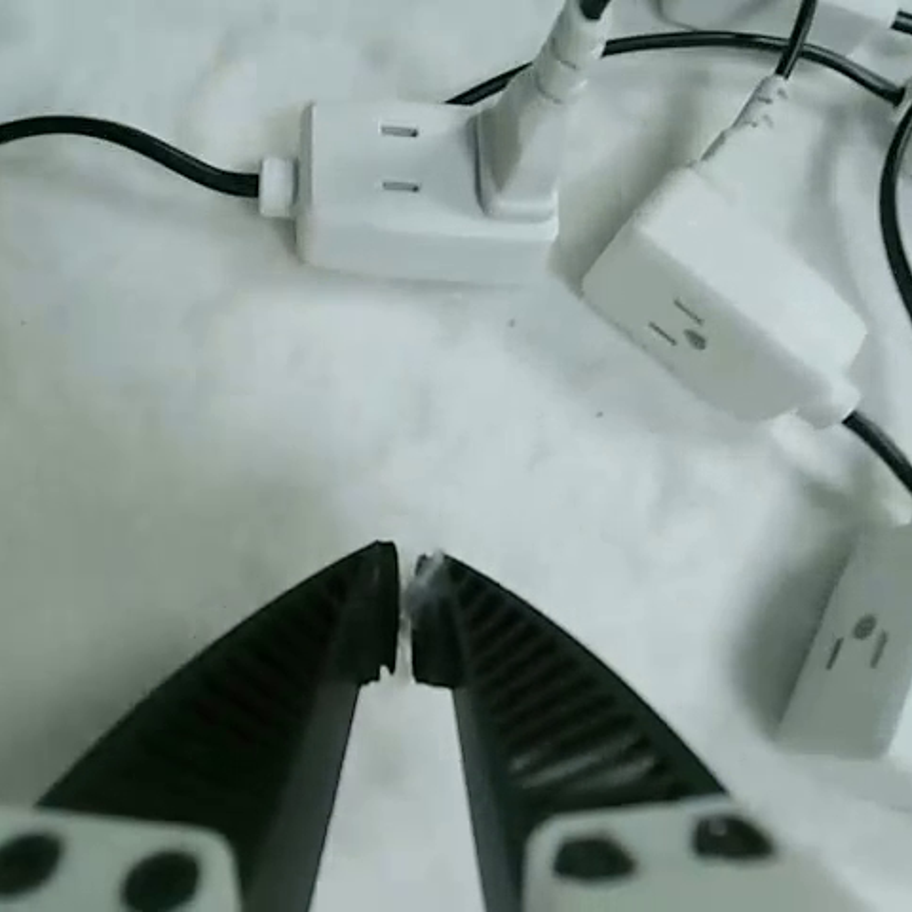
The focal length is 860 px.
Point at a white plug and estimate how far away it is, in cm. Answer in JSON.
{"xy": [694, 280], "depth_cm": 15.7}
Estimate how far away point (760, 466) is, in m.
0.178
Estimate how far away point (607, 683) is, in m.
0.103
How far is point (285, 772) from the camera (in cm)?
8.8
